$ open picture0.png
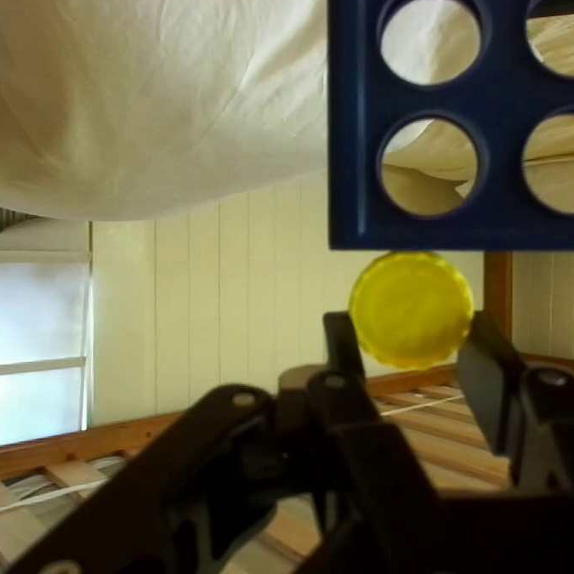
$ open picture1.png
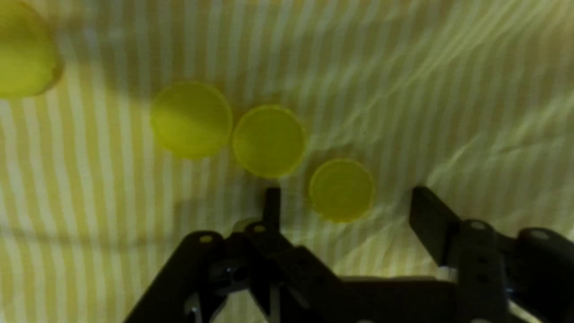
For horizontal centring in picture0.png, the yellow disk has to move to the left.
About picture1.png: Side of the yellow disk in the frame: left.
